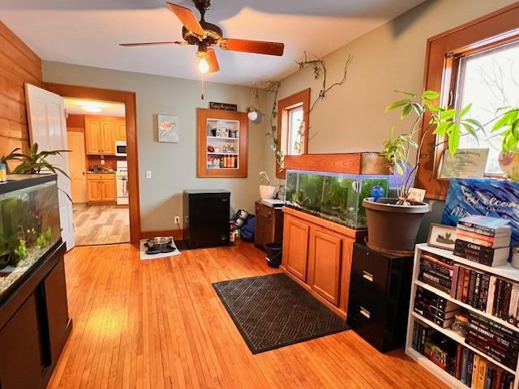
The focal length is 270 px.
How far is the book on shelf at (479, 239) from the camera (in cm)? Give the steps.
Edges: (455, 236), (510, 242)
Actual span: about 29.6 cm
Span in pixels = sqrt((510 - 455)^2 + (242 - 236)^2) = 55 px
Depth = focal length * actual span / span in pixels = 270 * 29.6 / 55 = 145.3 cm
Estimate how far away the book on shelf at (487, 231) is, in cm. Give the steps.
Edges: (456, 230), (511, 232)
Actual span: about 29.3 cm
Span in pixels = sqrt((511 - 456)^2 + (232 - 230)^2) = 55 px
Depth = focal length * actual span / span in pixels = 270 * 29.3 / 55 = 143.8 cm
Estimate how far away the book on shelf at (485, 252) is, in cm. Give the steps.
Edges: (453, 250), (508, 258)
Actual span: about 30.0 cm
Span in pixels = sqrt((508 - 453)^2 + (258 - 250)^2) = 56 px
Depth = focal length * actual span / span in pixels = 270 * 30.0 / 56 = 144.6 cm
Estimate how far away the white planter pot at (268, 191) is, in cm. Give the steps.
Edges: (259, 190), (276, 190)
Actual span: about 26.1 cm
Span in pixels = 276 - 259 = 17 px
Depth = focal length * actual span / span in pixels = 270 * 26.1 / 17 = 414.5 cm
